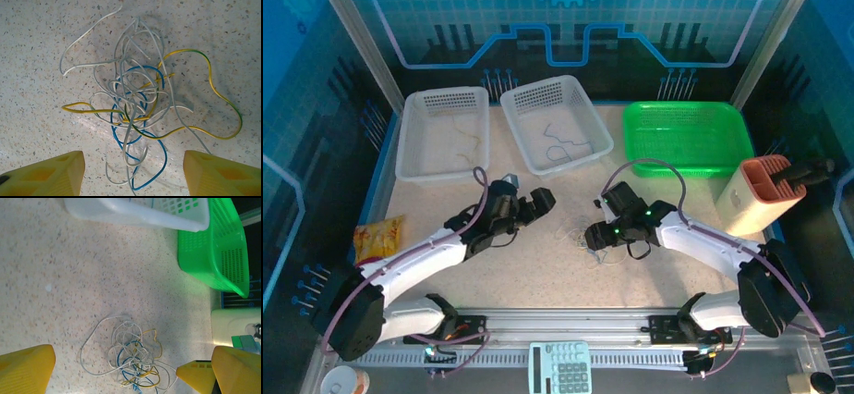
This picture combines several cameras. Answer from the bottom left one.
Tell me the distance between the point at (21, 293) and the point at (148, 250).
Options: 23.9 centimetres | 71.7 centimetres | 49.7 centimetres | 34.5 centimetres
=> 23.9 centimetres
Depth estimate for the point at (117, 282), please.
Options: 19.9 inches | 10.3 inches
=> 10.3 inches
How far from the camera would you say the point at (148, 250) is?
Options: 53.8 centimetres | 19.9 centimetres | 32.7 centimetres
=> 32.7 centimetres
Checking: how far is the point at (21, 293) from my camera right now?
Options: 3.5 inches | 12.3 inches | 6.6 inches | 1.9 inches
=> 6.6 inches
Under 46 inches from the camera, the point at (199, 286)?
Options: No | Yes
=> Yes
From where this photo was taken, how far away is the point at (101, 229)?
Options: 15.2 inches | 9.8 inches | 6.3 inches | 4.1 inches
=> 9.8 inches
